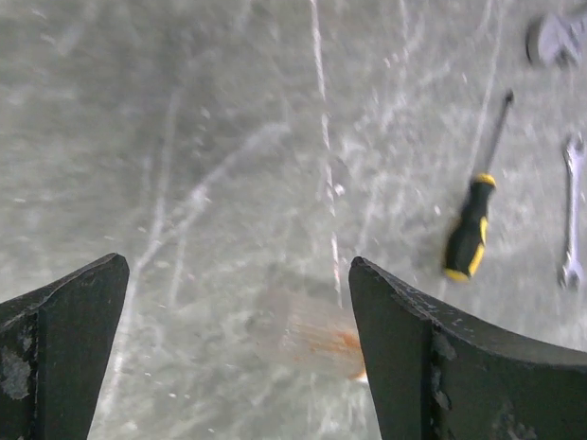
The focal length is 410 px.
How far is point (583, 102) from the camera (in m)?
0.461
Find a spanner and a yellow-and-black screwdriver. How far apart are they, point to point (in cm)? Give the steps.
Spanner: at (577, 147), depth ≈ 45.7 cm
Yellow-and-black screwdriver: at (465, 248), depth ≈ 36.9 cm
Difference across the image ≈ 20.4 cm
Depth difference = 45.7 − 36.9 = 8.8 cm
Total distance = √(difference across the image² + depth difference²) = √(20.4² + 8.8²) = 22.2 cm
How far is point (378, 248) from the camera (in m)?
0.364
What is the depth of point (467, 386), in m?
0.067
